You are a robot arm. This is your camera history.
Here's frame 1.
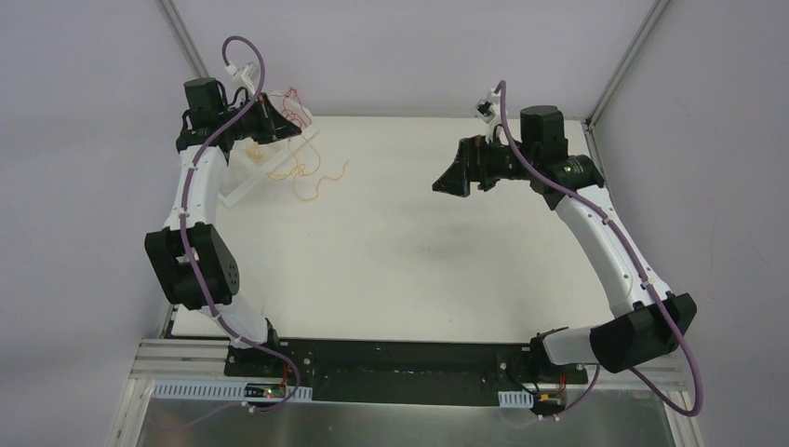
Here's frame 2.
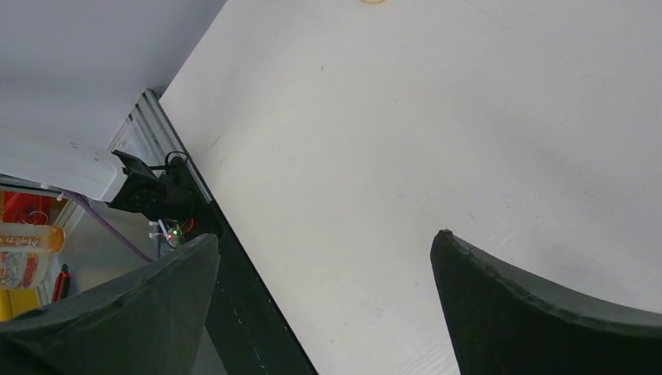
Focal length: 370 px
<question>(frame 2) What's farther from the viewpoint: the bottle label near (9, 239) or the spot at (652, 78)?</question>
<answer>The bottle label near (9, 239)</answer>
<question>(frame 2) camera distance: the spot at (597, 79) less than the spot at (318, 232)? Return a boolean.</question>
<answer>True</answer>
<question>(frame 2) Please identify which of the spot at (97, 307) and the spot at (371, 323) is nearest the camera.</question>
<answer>The spot at (97, 307)</answer>
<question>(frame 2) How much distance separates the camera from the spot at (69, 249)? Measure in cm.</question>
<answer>84.5cm</answer>
